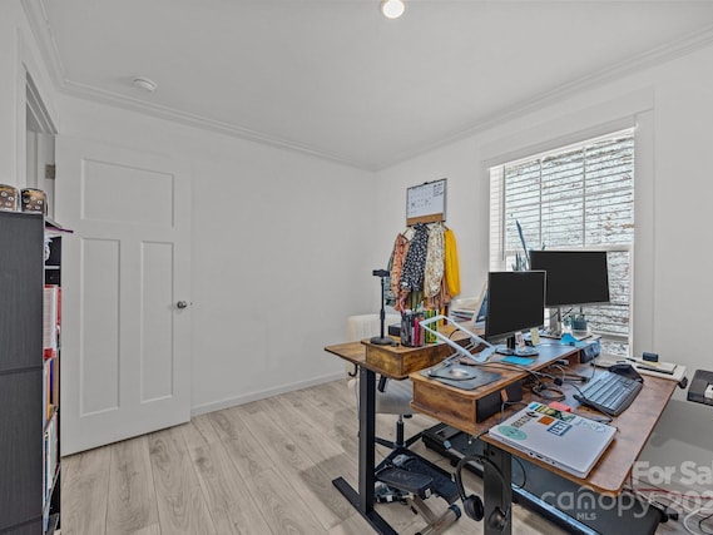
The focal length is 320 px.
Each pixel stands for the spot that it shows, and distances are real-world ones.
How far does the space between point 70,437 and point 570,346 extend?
10.8 feet

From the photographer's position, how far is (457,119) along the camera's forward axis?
2.75m

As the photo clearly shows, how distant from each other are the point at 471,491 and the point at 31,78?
3.31 metres

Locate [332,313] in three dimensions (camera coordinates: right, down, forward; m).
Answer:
(-0.27, 0.54, 3.72)

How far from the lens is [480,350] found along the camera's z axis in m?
1.71

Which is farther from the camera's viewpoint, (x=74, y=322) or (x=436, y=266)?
(x=436, y=266)

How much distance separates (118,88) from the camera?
7.54 feet

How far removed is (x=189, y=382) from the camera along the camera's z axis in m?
2.71

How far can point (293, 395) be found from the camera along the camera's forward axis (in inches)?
129

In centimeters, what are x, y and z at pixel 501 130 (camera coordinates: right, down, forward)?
(124, -116, 271)

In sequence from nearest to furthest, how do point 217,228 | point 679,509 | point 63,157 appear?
1. point 679,509
2. point 63,157
3. point 217,228

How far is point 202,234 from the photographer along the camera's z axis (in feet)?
9.42

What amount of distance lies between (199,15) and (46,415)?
1930mm

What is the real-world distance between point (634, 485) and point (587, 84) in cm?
256

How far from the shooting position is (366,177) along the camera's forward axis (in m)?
4.05

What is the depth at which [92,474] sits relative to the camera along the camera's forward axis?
2.05 metres

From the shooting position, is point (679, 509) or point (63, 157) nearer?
point (679, 509)

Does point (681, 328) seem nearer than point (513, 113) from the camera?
Yes

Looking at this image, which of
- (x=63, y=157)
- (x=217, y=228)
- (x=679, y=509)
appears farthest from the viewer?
(x=217, y=228)

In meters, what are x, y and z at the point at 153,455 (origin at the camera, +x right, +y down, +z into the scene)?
(-1.41, 1.31, 2.25)

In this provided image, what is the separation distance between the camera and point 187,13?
1.63 m

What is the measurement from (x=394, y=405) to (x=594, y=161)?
2174mm

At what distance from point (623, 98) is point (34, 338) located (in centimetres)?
321
